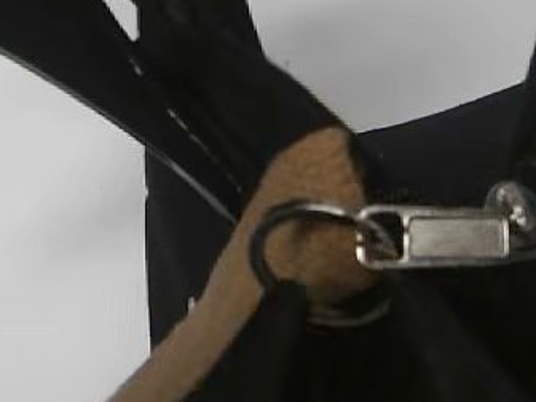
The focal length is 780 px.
Operator: How far is the zipper at (447,238) from the fingertips, broken down into sideways, up-down and forward-back, in m? Number only. Use signs: + is right and down and forward.
Robot: 0.014, -0.019, 0.000
